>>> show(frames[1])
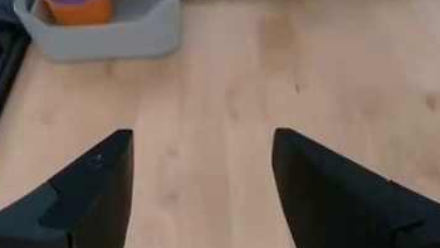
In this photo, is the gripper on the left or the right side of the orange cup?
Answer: right
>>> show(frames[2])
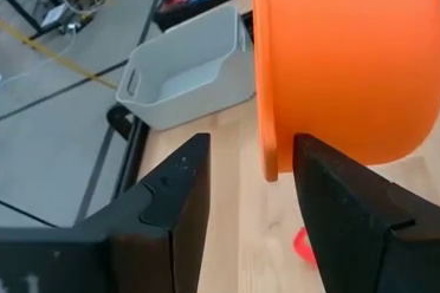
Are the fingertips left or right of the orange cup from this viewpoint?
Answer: left
